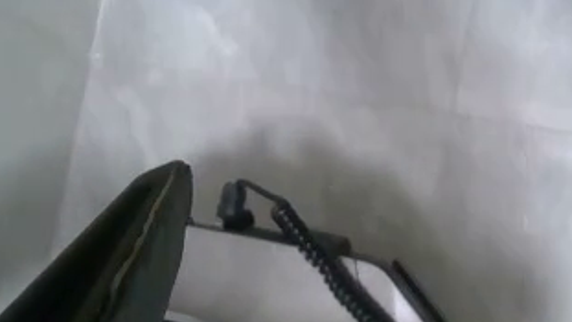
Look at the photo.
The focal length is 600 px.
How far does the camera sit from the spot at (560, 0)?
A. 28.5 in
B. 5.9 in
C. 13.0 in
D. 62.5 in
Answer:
A. 28.5 in
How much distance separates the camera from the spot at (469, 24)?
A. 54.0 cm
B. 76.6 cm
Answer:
B. 76.6 cm
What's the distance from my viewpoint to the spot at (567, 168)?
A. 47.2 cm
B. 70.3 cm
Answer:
B. 70.3 cm
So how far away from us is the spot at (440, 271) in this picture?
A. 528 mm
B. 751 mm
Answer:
B. 751 mm
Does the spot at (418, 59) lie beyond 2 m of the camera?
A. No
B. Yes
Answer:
A. No
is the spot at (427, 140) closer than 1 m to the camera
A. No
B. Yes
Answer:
B. Yes
